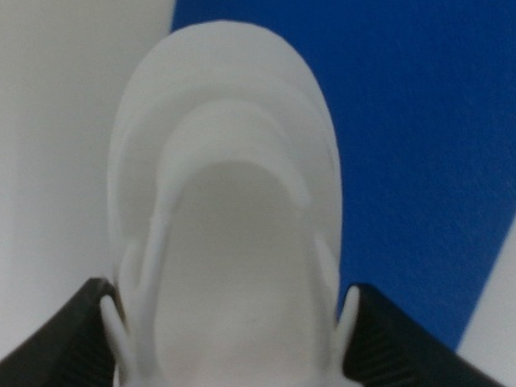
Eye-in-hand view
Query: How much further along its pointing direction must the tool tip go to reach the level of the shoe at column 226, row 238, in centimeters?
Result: ~1.4 centimeters
